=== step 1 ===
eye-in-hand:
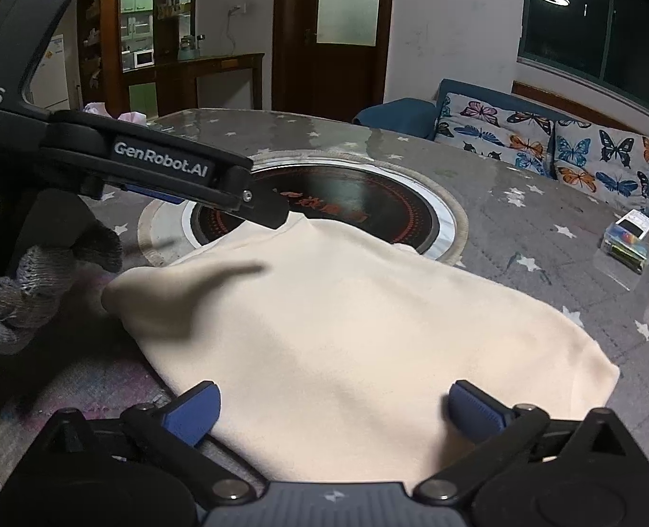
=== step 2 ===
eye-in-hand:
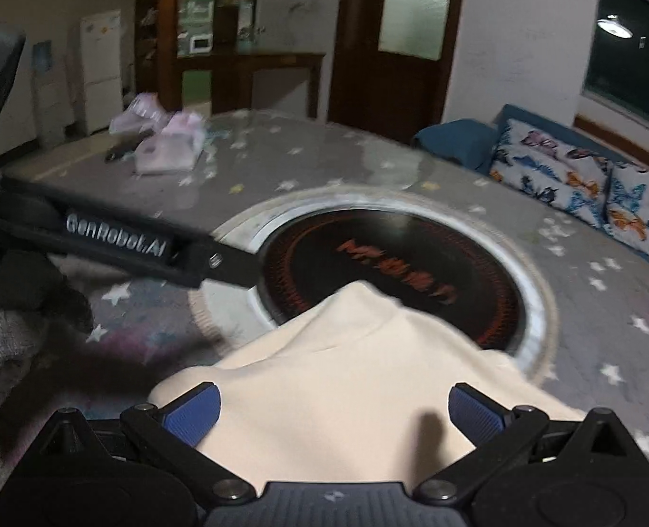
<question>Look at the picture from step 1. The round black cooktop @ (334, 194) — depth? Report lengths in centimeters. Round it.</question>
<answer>about 37 centimetres</answer>
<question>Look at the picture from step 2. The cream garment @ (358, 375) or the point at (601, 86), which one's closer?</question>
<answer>the cream garment @ (358, 375)</answer>
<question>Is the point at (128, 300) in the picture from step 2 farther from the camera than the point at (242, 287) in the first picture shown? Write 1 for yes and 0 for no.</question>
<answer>1</answer>
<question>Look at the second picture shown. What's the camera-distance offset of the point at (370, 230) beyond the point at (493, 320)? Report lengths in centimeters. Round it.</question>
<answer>about 9 centimetres</answer>
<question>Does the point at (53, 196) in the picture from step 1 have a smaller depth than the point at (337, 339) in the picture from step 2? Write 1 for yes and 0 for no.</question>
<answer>1</answer>
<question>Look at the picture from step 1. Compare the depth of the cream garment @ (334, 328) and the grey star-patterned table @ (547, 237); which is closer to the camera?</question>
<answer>the cream garment</answer>
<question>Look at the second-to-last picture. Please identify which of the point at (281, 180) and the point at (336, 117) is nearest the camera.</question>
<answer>the point at (281, 180)</answer>
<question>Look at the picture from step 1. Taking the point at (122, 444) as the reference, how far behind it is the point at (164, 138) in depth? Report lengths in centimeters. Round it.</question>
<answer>about 4 centimetres</answer>
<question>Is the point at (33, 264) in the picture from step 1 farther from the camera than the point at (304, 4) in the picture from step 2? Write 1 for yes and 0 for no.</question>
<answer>0</answer>
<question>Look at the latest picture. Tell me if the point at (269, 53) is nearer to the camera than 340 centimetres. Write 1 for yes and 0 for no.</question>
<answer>1</answer>
